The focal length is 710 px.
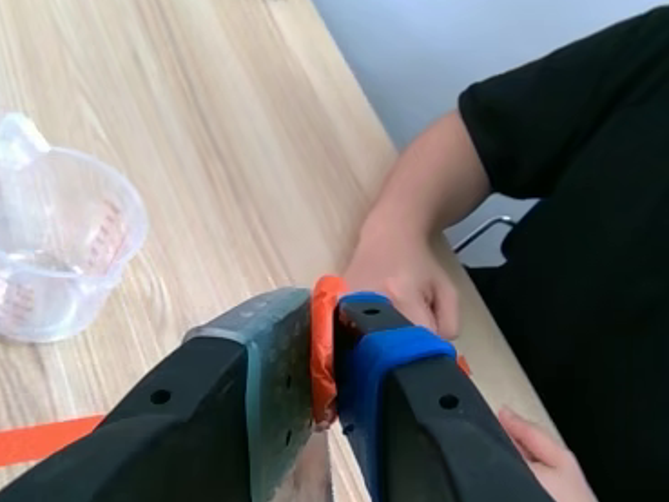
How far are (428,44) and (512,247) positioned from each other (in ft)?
1.17

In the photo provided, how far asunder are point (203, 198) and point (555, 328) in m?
0.33

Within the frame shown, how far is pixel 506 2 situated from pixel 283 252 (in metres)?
0.51

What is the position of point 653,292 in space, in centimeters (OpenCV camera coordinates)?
(26.1, 3.4, 56.0)

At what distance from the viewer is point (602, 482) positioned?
61.9 cm

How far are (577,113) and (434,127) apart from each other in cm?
14.5

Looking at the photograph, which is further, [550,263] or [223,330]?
[550,263]

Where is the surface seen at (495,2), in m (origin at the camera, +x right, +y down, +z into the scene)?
(0.203, -0.311, 0.895)

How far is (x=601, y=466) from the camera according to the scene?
2.015 ft

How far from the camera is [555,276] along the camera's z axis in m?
0.64

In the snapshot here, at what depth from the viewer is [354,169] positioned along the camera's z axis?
70.1 centimetres

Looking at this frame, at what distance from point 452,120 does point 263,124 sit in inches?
7.26

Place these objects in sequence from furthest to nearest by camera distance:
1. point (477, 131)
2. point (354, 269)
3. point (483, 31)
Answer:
point (483, 31) > point (477, 131) > point (354, 269)

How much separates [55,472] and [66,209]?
1.310ft

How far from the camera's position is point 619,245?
0.58 m

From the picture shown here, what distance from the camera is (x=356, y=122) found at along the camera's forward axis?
75.6 cm

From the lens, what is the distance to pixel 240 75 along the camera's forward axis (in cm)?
71.0

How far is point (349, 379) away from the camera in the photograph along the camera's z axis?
11.7 centimetres

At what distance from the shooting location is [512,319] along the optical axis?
2.264 feet

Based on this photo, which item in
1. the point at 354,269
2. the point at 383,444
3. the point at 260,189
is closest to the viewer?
the point at 383,444

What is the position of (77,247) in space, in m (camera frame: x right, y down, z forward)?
(-0.163, -0.002, 0.466)

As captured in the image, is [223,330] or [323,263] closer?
[223,330]
